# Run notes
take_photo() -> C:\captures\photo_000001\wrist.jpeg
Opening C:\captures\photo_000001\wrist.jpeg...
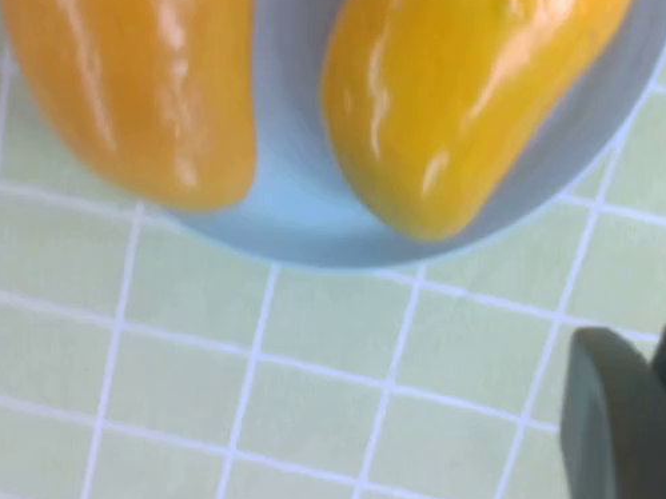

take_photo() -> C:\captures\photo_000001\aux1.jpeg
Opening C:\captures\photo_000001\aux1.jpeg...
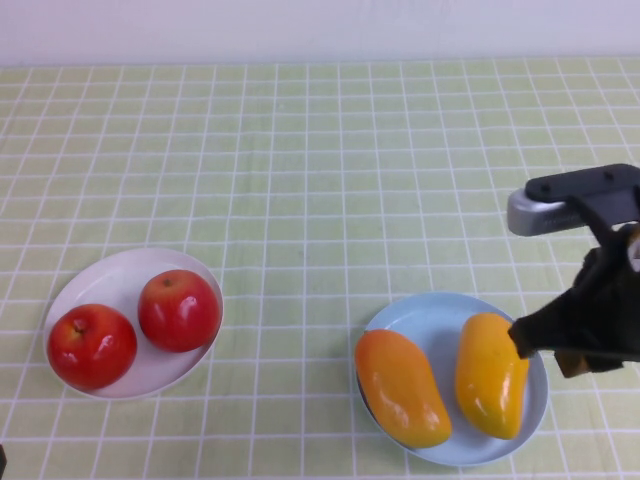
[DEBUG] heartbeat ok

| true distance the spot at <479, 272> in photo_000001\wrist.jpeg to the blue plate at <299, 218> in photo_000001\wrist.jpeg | 6.6 cm. |
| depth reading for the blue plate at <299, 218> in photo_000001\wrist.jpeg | 27.4 cm. |
